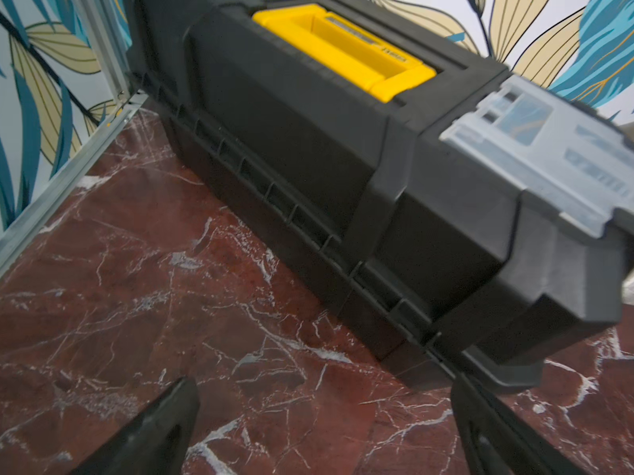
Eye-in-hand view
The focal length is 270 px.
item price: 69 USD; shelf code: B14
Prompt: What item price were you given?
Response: The item price is 69 USD.

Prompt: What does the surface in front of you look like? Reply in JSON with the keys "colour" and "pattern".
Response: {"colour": "dark reddish brown", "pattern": "marble-like with pale veins"}

Prompt: How far from the camera would you say the spot at (85, 365) is? (Unit: m)
Response: 0.212 m

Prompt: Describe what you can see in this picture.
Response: A black toolbox with a yellow handle and a clear-lidded compartment on top sits on a reddish-brown marble-patterned surface, with a blue and yellow leafy pattern behind it and the dark tips of your gripper at the bottom.

Prompt: Length of the straight line joining the black toolbox near (356, 164) and the spot at (592, 52)? (Unit: m)
Response: 0.536 m

Prompt: How far away does the spot at (463, 386) sit from the point where this was shot? (Unit: m)
Response: 0.087 m

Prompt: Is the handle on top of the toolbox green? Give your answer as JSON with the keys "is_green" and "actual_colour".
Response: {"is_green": false, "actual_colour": "yellow"}

